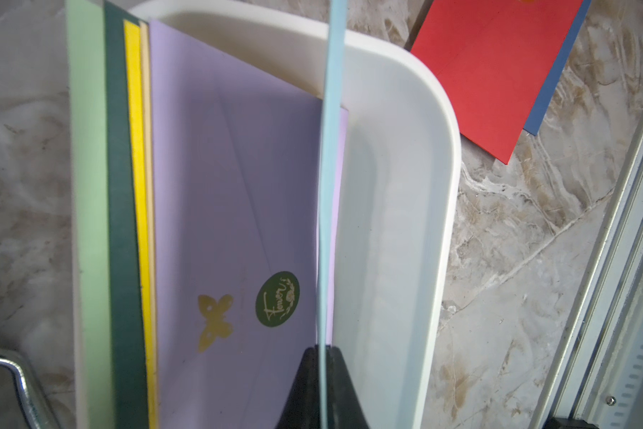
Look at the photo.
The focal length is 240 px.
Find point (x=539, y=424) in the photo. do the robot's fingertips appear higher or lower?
Higher.
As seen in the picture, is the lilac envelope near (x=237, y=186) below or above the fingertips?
Above.
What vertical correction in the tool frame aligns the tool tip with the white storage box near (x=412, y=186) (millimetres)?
42 millimetres up.
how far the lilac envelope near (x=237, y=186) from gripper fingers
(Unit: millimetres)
76 millimetres.
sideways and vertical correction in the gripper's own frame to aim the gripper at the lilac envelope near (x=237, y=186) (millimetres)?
38 millimetres left, 54 millimetres up.
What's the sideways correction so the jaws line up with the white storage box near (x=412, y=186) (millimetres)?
52 millimetres right.
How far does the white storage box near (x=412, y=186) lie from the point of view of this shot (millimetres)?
142 millimetres.
